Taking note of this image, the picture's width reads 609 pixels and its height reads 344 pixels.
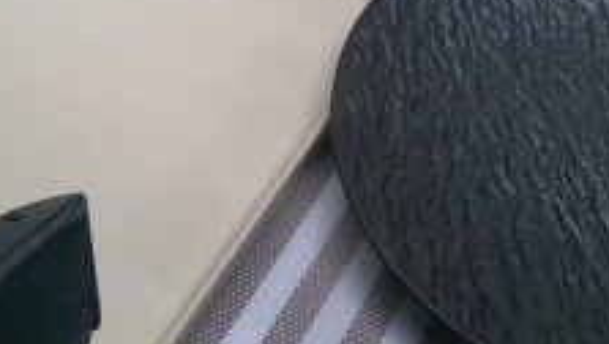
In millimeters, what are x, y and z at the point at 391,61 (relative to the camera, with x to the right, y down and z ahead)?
(34, -43, 230)

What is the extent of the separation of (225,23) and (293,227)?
0.106 m

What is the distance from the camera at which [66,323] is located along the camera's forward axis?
0.084 meters

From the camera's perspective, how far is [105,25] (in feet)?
0.891

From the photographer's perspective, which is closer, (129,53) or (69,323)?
(69,323)

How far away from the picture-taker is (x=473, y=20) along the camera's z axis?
0.794ft

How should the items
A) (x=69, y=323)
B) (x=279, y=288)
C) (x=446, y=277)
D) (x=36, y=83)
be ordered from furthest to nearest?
(x=36, y=83) > (x=279, y=288) > (x=446, y=277) > (x=69, y=323)

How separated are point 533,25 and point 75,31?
0.200 m

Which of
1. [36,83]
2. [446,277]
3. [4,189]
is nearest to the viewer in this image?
[446,277]

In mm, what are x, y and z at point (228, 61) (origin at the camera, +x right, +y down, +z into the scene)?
(-33, -48, 258)

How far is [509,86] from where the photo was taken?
9.00 inches

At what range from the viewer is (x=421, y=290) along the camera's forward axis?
0.586 ft

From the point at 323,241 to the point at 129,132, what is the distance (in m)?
0.092

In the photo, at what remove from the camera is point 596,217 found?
201 millimetres

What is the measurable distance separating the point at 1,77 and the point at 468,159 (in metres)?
0.197

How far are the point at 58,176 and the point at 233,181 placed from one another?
0.223ft

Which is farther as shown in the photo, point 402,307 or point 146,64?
point 146,64

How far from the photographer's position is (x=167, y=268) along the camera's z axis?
0.694 ft

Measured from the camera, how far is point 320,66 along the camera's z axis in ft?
0.834

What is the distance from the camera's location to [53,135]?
24.3 centimetres

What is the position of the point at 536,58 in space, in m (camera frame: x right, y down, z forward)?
(0.093, -0.046, 0.235)

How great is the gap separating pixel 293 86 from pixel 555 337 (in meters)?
0.139
